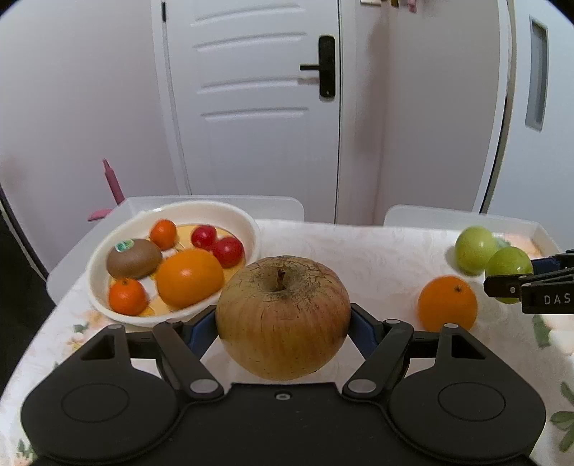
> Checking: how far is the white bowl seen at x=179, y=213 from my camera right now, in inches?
13.4 inches
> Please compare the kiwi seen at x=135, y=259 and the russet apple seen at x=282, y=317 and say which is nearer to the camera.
the russet apple
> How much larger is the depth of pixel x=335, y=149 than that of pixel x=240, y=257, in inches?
33.1 inches
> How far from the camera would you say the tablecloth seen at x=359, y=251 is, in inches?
11.8 inches
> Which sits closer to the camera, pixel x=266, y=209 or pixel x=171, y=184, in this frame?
pixel x=266, y=209
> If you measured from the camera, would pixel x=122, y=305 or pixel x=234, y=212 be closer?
pixel x=122, y=305
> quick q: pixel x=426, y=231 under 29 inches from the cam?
yes
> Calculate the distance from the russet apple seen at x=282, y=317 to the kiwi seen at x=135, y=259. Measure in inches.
8.1 inches
